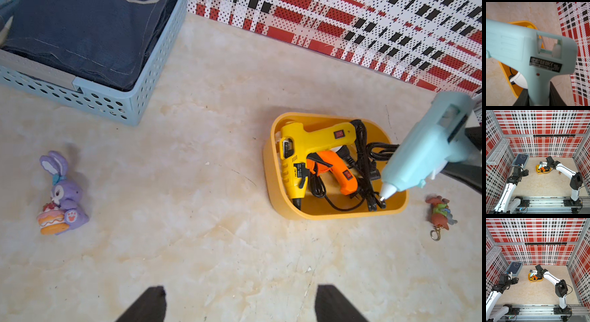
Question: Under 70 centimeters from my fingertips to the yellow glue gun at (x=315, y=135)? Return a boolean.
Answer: true

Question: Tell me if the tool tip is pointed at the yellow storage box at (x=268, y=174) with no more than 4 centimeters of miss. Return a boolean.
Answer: false

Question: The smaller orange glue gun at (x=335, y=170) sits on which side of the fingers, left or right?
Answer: right

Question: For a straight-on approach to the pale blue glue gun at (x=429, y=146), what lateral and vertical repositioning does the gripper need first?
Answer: right by 16.5 centimeters / up by 1.7 centimeters

